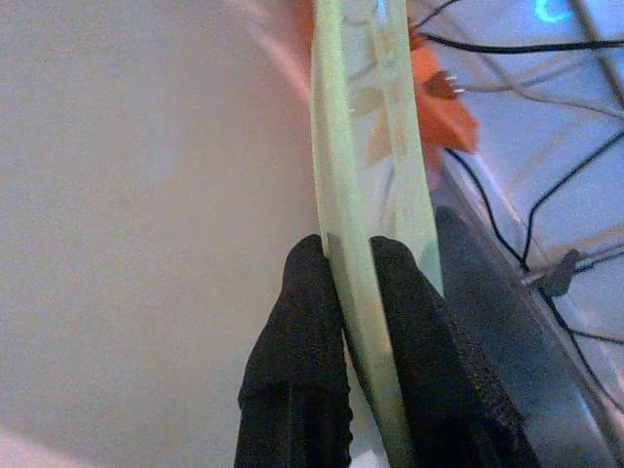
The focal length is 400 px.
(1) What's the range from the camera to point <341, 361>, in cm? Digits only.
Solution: 6.4
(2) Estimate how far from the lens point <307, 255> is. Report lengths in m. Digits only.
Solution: 0.080
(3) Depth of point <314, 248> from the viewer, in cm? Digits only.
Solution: 8.3
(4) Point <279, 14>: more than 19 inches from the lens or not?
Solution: No
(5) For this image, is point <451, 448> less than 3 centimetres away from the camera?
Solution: No
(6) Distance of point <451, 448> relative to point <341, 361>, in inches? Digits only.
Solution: 0.8
